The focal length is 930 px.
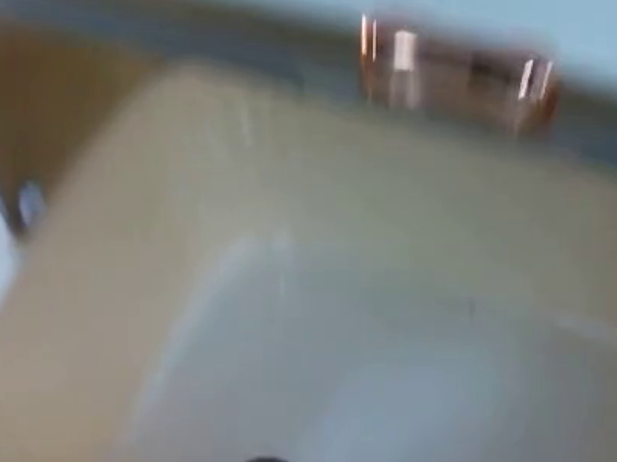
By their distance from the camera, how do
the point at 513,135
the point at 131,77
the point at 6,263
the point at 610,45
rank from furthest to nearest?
the point at 610,45 → the point at 131,77 → the point at 6,263 → the point at 513,135

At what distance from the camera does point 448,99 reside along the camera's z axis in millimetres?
217

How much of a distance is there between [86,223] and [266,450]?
138 mm

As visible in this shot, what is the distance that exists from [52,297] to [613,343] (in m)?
0.27

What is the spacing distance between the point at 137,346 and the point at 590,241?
0.22 metres

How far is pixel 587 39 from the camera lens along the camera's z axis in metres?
0.59

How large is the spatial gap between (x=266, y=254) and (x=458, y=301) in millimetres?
106

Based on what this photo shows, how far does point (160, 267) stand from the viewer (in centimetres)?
45.0

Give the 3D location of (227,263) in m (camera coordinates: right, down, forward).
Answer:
(-0.043, 0.017, 0.498)

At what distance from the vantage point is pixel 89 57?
340 mm

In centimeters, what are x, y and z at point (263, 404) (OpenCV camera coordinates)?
(-2.2, 8.4, 45.0)

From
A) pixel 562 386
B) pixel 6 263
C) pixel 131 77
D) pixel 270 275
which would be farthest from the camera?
pixel 270 275

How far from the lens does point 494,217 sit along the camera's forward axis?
1.422ft

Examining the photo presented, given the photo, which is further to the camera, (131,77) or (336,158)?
(336,158)

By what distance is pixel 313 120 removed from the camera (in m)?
0.43

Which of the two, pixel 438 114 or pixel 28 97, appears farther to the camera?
pixel 28 97

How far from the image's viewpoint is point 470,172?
41.9cm

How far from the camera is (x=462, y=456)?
0.43 metres

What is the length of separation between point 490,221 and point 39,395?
0.701ft

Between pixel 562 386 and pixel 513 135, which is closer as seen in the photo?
pixel 513 135

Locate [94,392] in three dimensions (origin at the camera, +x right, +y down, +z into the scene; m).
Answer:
(-0.095, 0.072, 0.417)

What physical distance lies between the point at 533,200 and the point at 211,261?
0.563 feet

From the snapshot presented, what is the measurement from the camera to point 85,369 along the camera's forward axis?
40.5 cm
